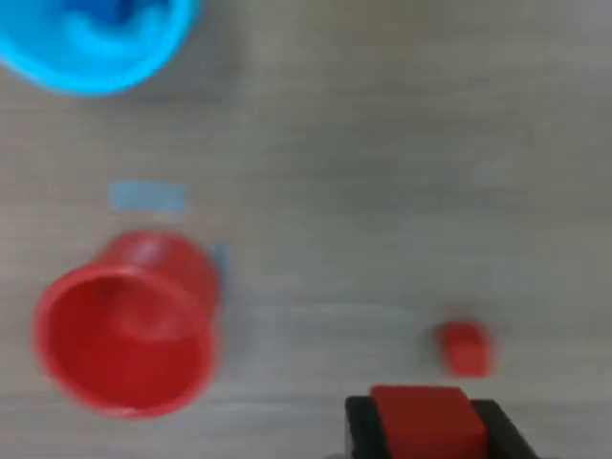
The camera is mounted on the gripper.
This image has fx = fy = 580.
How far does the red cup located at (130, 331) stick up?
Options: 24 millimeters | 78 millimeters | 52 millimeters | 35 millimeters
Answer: 78 millimeters
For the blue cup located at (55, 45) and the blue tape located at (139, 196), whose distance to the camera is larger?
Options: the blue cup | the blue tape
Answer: the blue tape
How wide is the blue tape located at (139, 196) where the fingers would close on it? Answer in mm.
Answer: 19 millimeters
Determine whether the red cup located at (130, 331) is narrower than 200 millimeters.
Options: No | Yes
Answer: Yes
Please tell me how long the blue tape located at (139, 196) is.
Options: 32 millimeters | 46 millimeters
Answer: 46 millimeters
